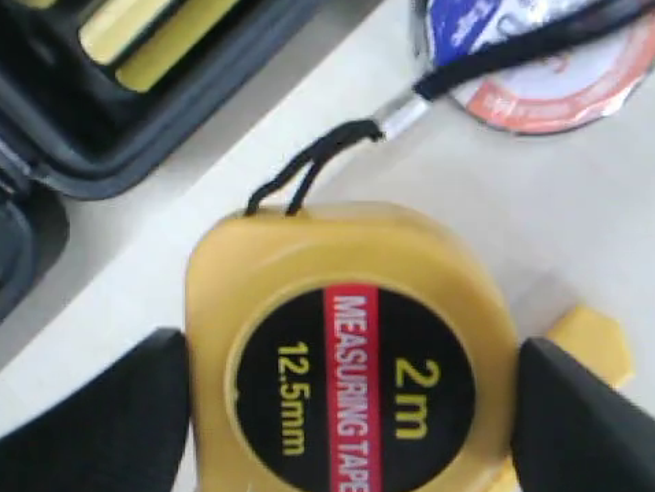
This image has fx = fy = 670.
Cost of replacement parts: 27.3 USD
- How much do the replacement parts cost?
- The replacement parts cost 27.3 USD.
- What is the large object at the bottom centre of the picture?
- It is a yellow measuring tape with a black and red label.
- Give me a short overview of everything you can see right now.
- A yellow and black measuring tape with a black cord sits between two dark gripper fingers, above a pale surface. At the upper left is a black case-like object with yellow pieces in it, and at the upper right is a round, flat item with blue, white and orange-red printing. Part of a yellow object shows at the lower right.
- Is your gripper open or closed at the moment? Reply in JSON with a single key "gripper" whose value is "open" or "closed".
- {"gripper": "open"}
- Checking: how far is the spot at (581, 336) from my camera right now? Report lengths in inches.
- The image puts the spot at (581, 336) at a depth of 6.8 inches.
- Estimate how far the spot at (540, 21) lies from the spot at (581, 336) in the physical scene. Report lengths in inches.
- Measured in 3D, the distance from the spot at (581, 336) to the spot at (540, 21) is 3.1 inches.
